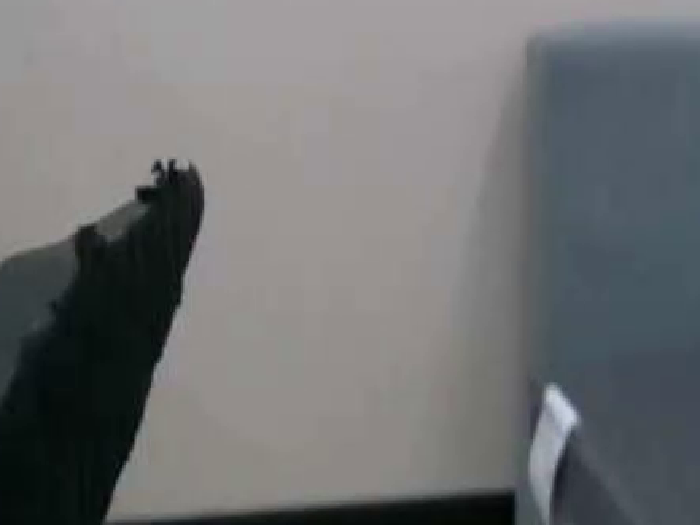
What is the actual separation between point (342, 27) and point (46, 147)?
0.403 metres

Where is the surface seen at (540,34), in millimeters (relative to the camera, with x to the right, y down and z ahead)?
(263, -236, 1031)

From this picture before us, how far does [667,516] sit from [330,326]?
1.992 ft

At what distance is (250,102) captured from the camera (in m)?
1.062

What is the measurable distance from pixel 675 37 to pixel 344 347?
55.3 cm

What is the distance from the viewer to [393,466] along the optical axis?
116.1 cm

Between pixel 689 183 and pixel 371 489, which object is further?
pixel 371 489

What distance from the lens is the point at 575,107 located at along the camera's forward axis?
92.7 centimetres

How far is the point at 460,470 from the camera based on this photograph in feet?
3.826

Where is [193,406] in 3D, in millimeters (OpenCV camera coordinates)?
(-214, 149, 1135)

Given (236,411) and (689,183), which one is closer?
(689,183)

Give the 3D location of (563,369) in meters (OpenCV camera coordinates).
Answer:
(0.244, 0.092, 0.862)

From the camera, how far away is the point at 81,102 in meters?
1.059

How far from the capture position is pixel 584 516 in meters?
0.681

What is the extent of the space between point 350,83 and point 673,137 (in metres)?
0.431

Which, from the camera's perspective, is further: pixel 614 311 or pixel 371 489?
pixel 371 489

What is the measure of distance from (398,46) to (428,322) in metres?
0.299

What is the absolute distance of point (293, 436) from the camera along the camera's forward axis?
1148mm

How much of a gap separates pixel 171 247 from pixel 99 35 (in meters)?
0.998

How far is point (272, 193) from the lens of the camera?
108.5 cm

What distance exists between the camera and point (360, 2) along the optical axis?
1041 millimetres
